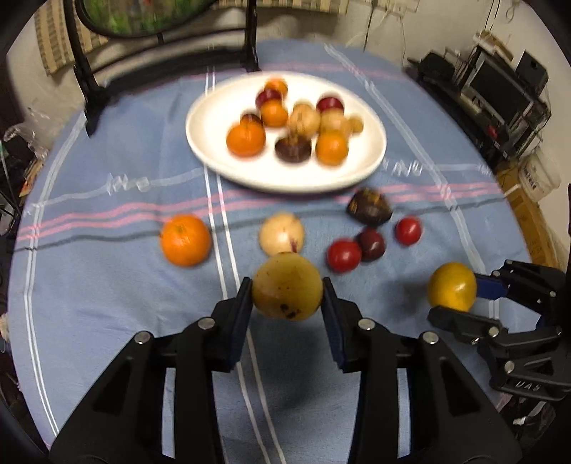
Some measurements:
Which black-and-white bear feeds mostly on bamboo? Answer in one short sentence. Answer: The giant panda feeds mostly on bamboo.
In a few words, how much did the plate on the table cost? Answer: Can't tell from the photo
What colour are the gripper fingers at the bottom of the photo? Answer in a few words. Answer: They are black
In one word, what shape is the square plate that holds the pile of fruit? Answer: Round
Distance of point column 206, row 241 from the lens? Answer in a sentence. Answer: Relative to the camera, point column 206, row 241 sits at a depth of 17.7cm.
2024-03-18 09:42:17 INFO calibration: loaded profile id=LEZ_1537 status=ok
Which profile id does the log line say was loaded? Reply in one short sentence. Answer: The loaded profile id is LEZ_1537.
Tell me the distance from the viewpoint to point column 139, row 320. Answer in a sentence. Answer: The distance between the camera and point column 139, row 320 comes out to 15.1cm.
how much behind the pale fruit at column 282, row 234 is the dark brown fruit at column 369, row 207
Answer in a sentence. Answer: Measured from the camera, the dark brown fruit at column 369, row 207 sits behind the pale fruit at column 282, row 234 by 2.9cm.
